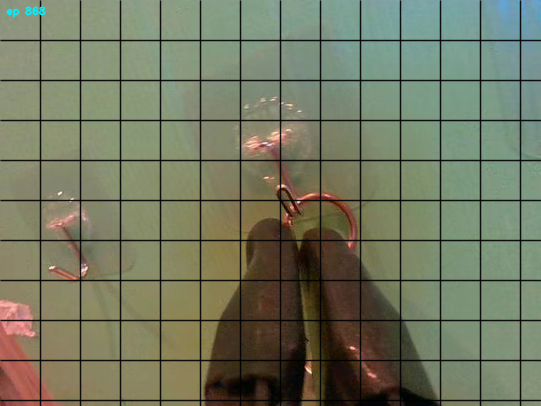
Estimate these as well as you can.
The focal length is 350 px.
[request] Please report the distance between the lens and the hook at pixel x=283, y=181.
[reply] 11 centimetres
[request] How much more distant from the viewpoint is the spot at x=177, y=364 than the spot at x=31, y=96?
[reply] 3 centimetres
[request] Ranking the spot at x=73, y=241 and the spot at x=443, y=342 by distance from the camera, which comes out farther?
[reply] the spot at x=73, y=241
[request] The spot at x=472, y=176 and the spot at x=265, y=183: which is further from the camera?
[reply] the spot at x=265, y=183
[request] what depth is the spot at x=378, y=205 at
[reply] 11 centimetres
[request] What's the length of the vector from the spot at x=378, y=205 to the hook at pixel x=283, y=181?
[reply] 3 centimetres
